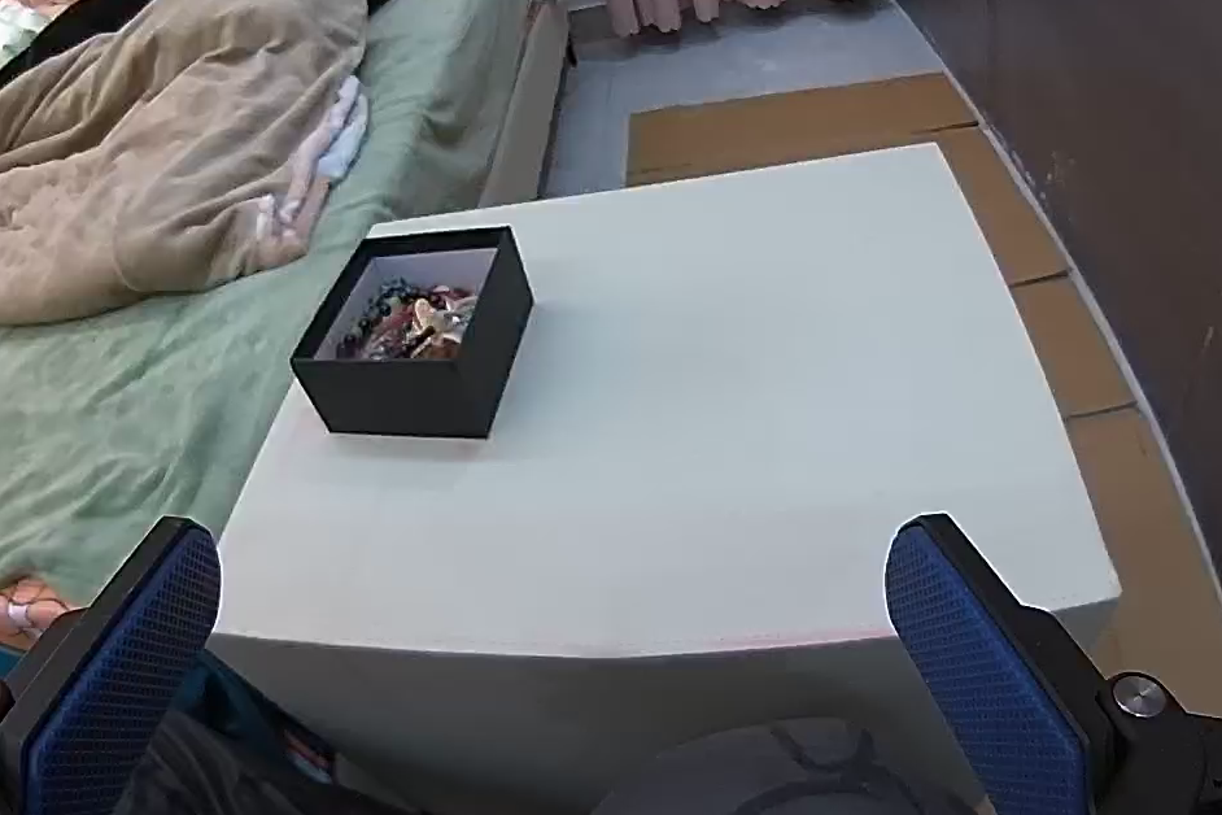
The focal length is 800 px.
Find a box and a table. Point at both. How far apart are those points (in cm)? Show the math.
Box: at (409, 391), depth ~ 42.1 cm
Table: at (733, 443), depth ~ 38.3 cm
Difference in the image plane ~ 16.7 cm
Depth difference = 42.1 - 38.3 = 3.8 cm
Straight-line distance = sqrt(difference in the image plane**2 + depth difference**2) = sqrt(16.7**2 + 3.8**2) = 17.1 cm
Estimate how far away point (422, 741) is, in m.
0.421
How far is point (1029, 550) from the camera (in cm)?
28.1
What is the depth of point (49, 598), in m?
0.403
